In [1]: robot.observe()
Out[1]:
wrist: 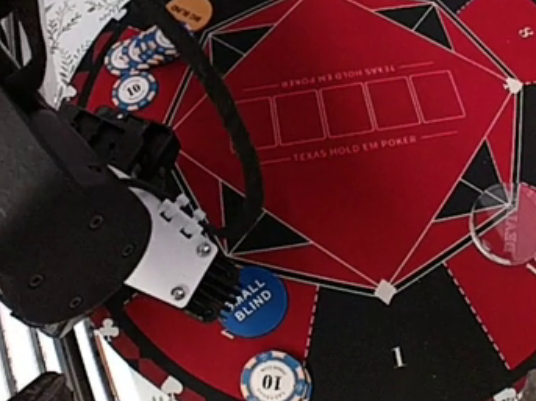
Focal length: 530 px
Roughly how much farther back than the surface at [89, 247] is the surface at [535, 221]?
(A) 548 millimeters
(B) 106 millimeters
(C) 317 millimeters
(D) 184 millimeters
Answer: (D) 184 millimeters
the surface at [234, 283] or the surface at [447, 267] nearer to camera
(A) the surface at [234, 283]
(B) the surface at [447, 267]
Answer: (A) the surface at [234, 283]
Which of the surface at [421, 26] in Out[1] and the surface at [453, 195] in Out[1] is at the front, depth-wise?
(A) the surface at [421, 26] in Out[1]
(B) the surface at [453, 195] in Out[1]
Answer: (B) the surface at [453, 195] in Out[1]
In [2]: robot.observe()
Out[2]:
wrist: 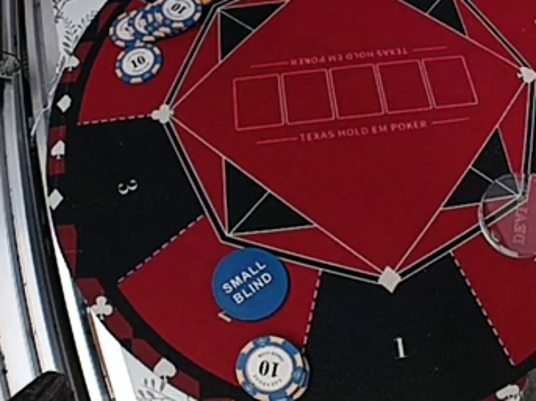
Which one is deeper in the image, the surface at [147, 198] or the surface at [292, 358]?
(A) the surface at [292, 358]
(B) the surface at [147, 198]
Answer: (B) the surface at [147, 198]
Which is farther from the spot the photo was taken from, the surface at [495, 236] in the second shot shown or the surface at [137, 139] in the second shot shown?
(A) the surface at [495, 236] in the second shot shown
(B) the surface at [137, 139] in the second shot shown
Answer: (B) the surface at [137, 139] in the second shot shown
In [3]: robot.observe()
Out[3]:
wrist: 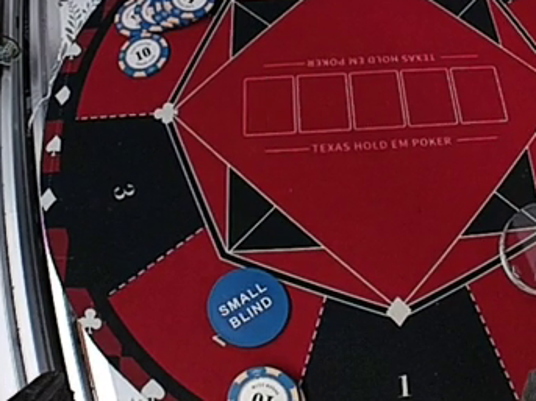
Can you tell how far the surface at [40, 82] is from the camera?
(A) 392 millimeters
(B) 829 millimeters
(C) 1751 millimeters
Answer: (A) 392 millimeters
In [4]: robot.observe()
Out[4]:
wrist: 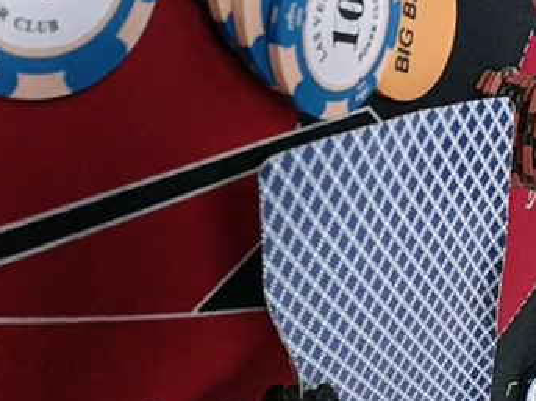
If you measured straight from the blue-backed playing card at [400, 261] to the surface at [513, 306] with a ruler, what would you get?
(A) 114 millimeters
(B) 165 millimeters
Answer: (B) 165 millimeters
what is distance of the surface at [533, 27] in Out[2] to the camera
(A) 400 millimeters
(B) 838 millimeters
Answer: (A) 400 millimeters
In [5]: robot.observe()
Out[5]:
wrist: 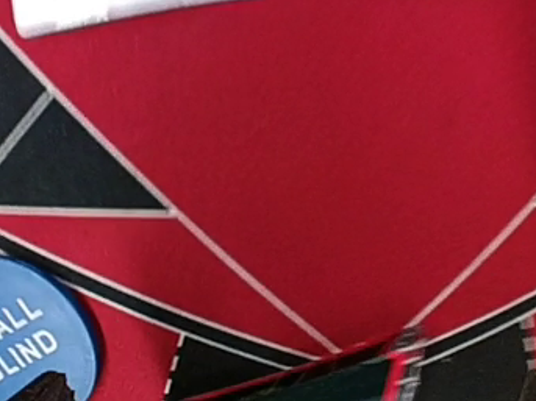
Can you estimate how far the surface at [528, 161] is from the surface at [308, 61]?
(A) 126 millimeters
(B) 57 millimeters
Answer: (B) 57 millimeters
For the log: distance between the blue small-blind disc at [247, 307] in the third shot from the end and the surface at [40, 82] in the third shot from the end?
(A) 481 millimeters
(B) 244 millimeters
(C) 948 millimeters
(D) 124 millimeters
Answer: (B) 244 millimeters
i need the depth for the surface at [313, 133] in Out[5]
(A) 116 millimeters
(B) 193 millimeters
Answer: (A) 116 millimeters
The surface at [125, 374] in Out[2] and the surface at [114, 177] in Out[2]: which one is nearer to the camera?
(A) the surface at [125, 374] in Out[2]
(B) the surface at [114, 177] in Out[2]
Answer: (A) the surface at [125, 374] in Out[2]
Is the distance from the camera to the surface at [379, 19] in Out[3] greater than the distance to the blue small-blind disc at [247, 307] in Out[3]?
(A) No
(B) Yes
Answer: (B) Yes
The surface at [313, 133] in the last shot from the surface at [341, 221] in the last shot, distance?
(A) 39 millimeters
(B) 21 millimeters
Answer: (B) 21 millimeters
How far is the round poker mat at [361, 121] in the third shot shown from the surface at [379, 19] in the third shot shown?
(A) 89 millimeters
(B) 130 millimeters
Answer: (A) 89 millimeters
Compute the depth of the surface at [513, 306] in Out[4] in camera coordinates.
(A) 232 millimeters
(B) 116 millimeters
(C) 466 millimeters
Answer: (A) 232 millimeters
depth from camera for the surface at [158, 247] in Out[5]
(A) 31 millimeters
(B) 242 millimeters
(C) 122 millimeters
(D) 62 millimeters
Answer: (C) 122 millimeters
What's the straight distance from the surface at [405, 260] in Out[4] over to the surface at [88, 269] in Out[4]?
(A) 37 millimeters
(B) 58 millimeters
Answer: (B) 58 millimeters
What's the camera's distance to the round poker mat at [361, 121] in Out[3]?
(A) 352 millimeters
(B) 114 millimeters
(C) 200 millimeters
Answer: (A) 352 millimeters
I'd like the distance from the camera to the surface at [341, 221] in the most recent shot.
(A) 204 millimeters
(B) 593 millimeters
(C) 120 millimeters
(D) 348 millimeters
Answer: (C) 120 millimeters
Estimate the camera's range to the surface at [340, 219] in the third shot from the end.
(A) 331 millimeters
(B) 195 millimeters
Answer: (A) 331 millimeters
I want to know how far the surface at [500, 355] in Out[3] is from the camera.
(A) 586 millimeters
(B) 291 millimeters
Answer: (B) 291 millimeters
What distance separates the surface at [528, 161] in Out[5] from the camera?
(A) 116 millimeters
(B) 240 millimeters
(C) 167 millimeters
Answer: (A) 116 millimeters
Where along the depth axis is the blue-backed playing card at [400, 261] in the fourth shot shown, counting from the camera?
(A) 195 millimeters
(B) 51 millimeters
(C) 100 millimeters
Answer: (C) 100 millimeters
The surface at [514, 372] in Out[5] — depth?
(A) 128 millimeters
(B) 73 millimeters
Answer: (A) 128 millimeters
